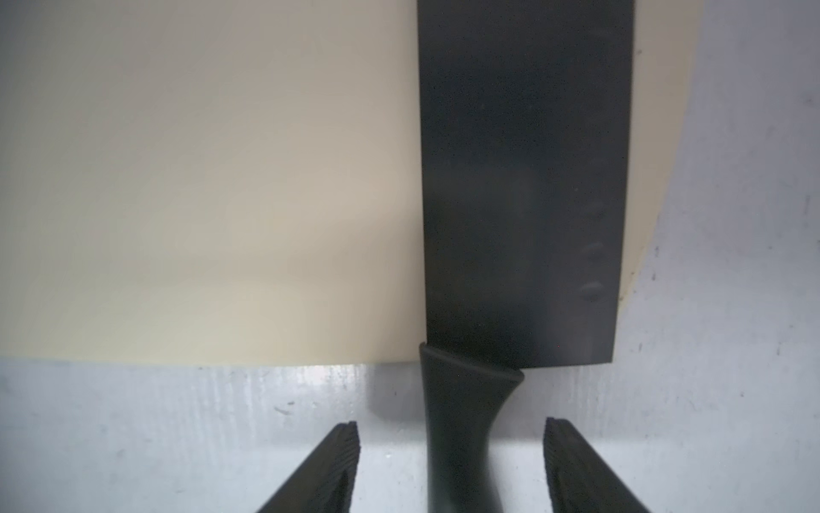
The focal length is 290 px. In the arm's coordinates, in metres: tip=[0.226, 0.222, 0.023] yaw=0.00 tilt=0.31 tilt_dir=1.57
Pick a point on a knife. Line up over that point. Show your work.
Knife: pixel (524, 178)
Going straight down, the gripper lands at: (433, 423)
Error right in the picture ≈ 0.029 m
Error up in the picture ≈ 0.076 m
Picture right, in the arm's axes = (cos(yaw), sin(yaw)) = (cos(0.00), sin(0.00)) = (1.000, 0.000)
Picture up, in the arm's axes = (-sin(yaw), cos(yaw)) = (0.000, 1.000)
Move = error right × picture right + error up × picture up = 0.029 × (1.000, 0.000) + 0.076 × (0.000, 1.000) = (0.029, 0.076) m
Goal = tip + move = (0.226, 0.222) + (0.029, 0.076) = (0.255, 0.298) m
Distance to move = √(0.029² + 0.076²) = 0.081 m
Lined up already (within 0.02 m)? 0.081 ≥ 0.02, so no
